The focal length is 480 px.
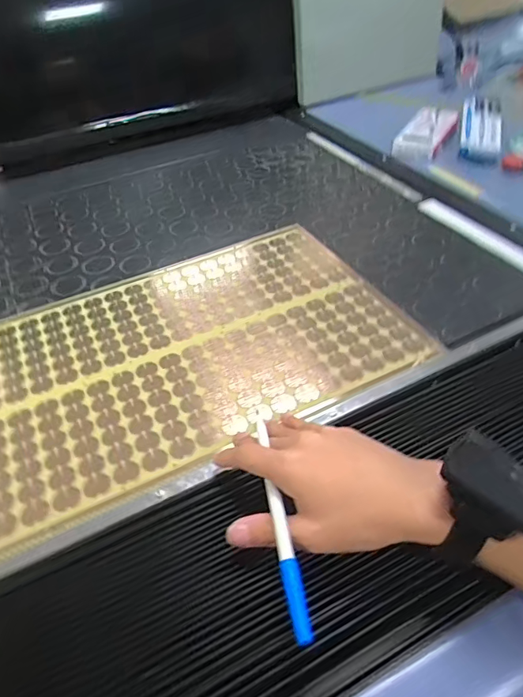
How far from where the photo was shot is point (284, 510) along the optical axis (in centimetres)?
33.2

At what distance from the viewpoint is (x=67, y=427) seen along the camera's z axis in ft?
1.479

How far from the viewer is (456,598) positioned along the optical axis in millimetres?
330

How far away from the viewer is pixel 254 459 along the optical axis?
1.132ft

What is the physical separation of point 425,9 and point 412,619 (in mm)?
1215

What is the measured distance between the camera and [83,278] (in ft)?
2.049

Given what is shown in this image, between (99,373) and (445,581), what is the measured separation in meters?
0.366

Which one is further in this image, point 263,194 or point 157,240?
point 263,194

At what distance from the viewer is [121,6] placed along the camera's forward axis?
1701mm

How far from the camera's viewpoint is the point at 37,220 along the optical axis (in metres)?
0.742

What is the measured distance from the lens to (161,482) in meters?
0.404

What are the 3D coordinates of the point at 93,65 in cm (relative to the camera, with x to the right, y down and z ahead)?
(-63.0, -106.3, 179.8)

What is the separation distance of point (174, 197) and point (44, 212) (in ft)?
0.675

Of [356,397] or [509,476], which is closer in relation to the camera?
[509,476]

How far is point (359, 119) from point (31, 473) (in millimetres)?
842

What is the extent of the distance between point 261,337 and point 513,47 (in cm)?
148.5

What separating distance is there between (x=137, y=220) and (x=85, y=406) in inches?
13.91

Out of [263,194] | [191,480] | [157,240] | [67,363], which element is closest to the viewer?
[191,480]

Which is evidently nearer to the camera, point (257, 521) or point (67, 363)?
point (257, 521)

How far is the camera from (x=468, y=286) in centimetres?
56.1

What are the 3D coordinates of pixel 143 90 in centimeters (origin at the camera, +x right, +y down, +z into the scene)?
(-47.0, -102.6, 190.7)

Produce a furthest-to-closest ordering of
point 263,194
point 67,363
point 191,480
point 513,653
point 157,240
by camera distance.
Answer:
1. point 263,194
2. point 157,240
3. point 67,363
4. point 191,480
5. point 513,653

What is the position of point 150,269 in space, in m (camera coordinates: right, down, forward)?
(-0.146, -0.103, 0.630)
